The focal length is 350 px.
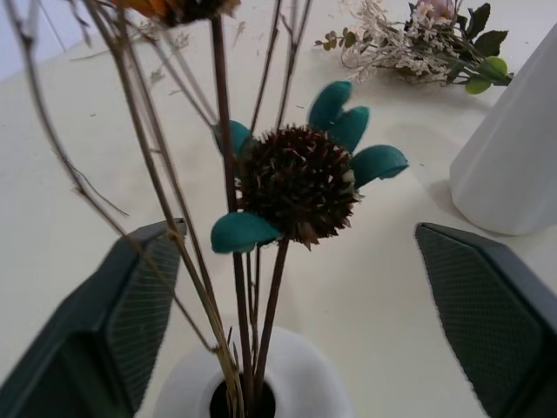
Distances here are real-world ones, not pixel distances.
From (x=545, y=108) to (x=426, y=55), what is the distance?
19.7 cm

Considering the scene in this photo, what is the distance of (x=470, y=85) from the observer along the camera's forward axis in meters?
0.351

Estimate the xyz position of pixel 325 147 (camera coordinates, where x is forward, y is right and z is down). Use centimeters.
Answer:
(8.4, 1.2, -1.6)

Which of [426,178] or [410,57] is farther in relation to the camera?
[410,57]

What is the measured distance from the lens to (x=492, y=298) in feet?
0.220

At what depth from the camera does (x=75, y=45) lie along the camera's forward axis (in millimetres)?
520

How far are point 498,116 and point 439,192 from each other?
0.254 ft

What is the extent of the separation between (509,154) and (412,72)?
208 millimetres

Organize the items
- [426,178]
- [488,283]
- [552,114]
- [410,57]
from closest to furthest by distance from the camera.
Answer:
1. [488,283]
2. [552,114]
3. [426,178]
4. [410,57]

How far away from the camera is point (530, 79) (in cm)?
18.5

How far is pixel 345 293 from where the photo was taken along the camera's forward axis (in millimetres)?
217

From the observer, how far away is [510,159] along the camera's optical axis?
206 mm

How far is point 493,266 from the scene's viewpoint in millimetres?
68

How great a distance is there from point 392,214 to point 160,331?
214 millimetres

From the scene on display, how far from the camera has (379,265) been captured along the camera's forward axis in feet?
0.754

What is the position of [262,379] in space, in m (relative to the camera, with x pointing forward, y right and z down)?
(0.116, -0.005, 0.057)

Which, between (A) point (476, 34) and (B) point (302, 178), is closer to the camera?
(B) point (302, 178)

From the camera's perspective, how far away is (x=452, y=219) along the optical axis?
0.831ft

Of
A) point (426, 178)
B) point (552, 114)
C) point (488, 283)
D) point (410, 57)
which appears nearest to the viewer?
point (488, 283)

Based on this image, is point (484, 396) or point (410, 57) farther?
point (410, 57)

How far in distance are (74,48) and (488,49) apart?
1.808ft

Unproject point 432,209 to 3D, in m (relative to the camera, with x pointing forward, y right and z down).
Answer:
(0.261, 0.120, -0.002)

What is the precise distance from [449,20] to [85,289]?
39.8cm
